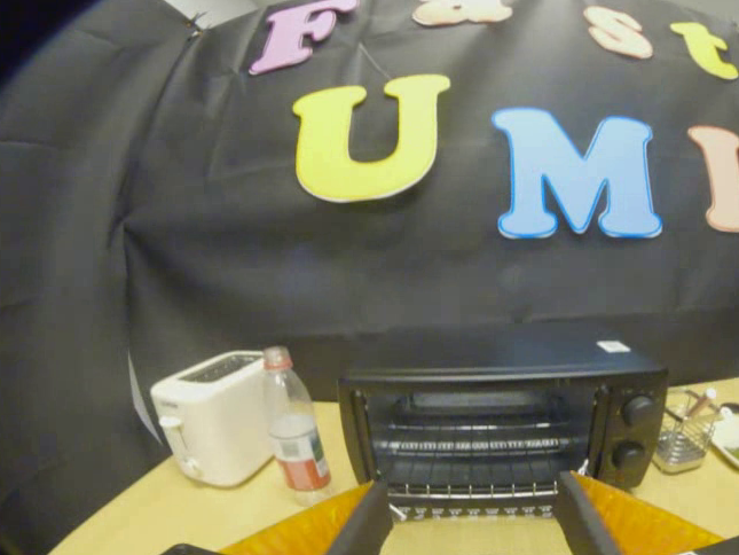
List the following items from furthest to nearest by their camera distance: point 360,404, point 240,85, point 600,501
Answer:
point 240,85 > point 360,404 > point 600,501

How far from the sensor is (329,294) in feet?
2.56

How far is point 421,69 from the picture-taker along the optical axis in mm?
737

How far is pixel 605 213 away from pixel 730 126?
55.3 cm

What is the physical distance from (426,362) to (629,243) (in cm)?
55.9

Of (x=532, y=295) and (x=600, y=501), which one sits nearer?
(x=600, y=501)

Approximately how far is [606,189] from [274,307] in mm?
779

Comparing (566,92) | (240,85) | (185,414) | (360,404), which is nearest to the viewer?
(360,404)

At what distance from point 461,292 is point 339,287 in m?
0.25

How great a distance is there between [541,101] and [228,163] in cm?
74.1

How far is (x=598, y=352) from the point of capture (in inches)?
14.19

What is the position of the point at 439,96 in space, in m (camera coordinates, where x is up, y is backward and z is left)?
(0.464, -0.722, -0.126)

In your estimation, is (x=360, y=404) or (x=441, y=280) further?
(x=441, y=280)

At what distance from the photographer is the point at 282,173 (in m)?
0.80

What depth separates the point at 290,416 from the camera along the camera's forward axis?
15.72 inches

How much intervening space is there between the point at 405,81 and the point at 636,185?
583mm

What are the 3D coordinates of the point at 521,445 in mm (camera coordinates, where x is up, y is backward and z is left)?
(-268, -430, -205)

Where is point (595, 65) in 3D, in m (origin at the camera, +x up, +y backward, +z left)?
(0.624, -0.629, -0.487)

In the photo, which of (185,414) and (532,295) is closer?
(185,414)

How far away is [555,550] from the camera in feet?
0.79

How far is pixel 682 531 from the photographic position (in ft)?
0.17

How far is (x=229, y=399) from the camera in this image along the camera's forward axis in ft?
1.59

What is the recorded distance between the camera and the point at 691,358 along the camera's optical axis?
1.869 feet
